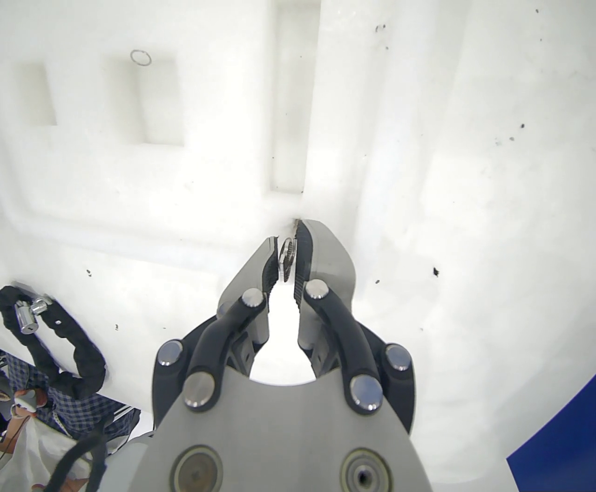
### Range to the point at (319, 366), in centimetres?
8.2 centimetres

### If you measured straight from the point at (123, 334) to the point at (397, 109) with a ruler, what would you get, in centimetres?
37.6 centimetres

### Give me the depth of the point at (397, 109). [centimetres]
10.2 centimetres

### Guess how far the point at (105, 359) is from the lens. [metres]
0.323 metres

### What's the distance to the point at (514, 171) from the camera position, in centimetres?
12.9 centimetres

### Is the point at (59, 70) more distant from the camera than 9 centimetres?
Yep

